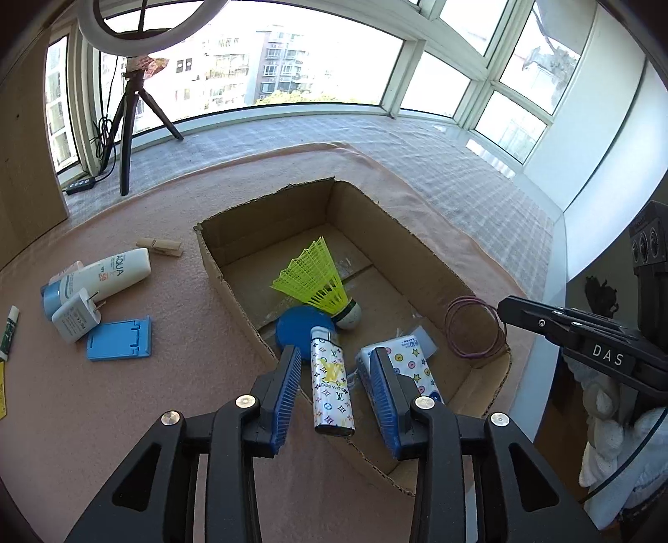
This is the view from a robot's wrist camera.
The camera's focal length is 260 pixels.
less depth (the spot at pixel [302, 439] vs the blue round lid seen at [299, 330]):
The spot at pixel [302, 439]
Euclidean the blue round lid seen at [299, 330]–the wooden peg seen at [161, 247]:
175 mm
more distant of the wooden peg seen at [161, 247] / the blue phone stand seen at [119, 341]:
The wooden peg
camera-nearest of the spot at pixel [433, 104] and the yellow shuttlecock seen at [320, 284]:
The yellow shuttlecock seen at [320, 284]
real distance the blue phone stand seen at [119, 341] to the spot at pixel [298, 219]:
226 mm
